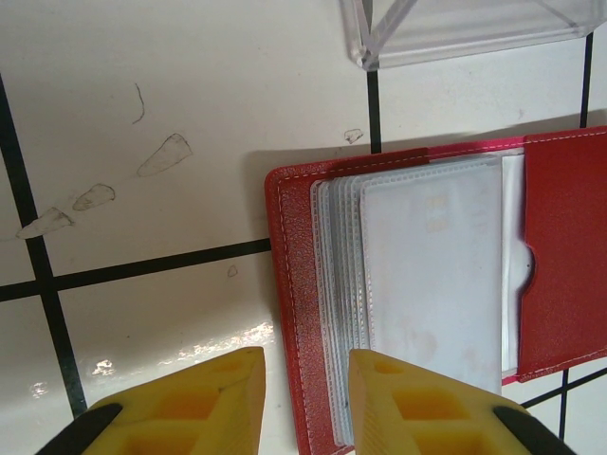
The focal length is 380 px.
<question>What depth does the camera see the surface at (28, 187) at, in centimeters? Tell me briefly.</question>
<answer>Around 9.1 centimetres.</answer>
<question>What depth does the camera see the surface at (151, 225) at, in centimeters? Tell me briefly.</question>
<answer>Around 10.3 centimetres.</answer>
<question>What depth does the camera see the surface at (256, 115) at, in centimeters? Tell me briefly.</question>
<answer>Around 10.7 centimetres.</answer>
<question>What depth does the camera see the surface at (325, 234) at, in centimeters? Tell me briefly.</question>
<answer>Around 11.3 centimetres.</answer>
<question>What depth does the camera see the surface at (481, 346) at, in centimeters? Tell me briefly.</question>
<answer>Around 13.7 centimetres.</answer>
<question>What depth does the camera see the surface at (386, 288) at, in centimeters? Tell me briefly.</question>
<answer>Around 11.8 centimetres.</answer>
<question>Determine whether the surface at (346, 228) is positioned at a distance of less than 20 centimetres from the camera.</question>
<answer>Yes.</answer>
